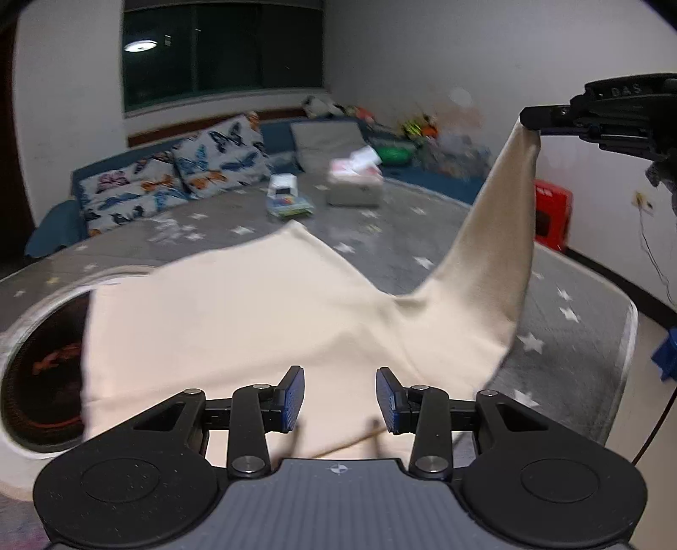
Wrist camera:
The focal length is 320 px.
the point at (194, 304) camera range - 28.1 cm
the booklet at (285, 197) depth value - 50.2 cm
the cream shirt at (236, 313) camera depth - 27.0 cm
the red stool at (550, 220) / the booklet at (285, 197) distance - 161.2 cm
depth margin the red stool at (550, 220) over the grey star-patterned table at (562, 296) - 114.3 cm
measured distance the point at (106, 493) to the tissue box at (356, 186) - 50.7 cm
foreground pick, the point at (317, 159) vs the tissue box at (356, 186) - the tissue box at (356, 186)
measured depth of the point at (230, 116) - 220.2 cm
